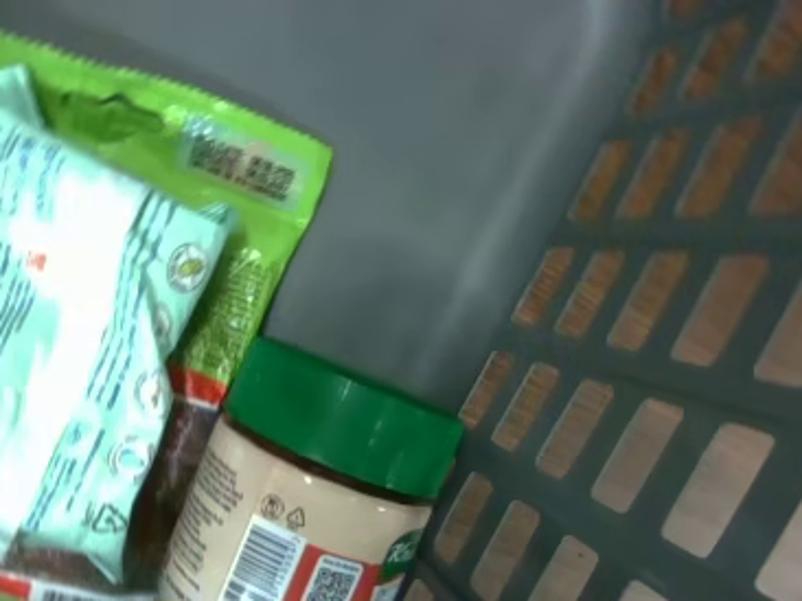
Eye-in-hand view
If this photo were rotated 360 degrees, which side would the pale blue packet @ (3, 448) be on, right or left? Left
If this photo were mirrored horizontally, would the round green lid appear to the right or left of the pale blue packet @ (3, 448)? Left
